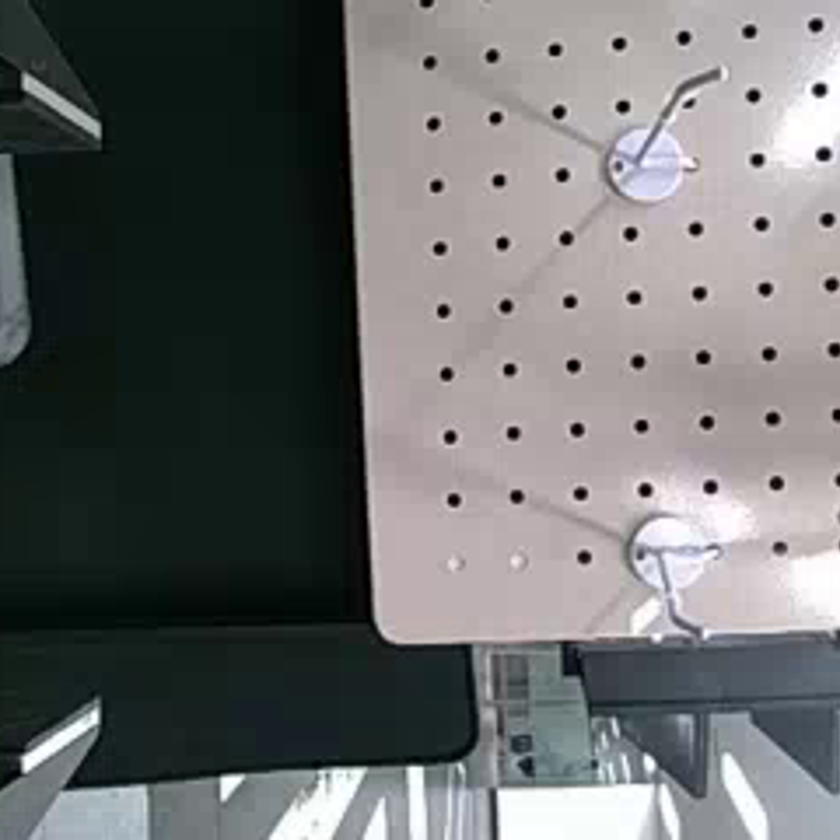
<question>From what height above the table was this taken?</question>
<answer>0.375 m</answer>
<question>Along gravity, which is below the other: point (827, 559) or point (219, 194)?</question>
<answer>Point (219, 194)</answer>
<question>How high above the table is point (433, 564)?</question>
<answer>0.032 m</answer>
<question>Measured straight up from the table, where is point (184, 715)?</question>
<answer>0.000 m</answer>
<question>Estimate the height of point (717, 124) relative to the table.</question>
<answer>0.032 m</answer>
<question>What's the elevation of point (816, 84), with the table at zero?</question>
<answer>0.033 m</answer>
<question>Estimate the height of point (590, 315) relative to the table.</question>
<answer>0.031 m</answer>
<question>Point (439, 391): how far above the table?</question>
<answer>0.029 m</answer>
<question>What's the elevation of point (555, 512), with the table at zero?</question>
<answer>0.033 m</answer>
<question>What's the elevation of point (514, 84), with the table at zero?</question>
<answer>0.026 m</answer>
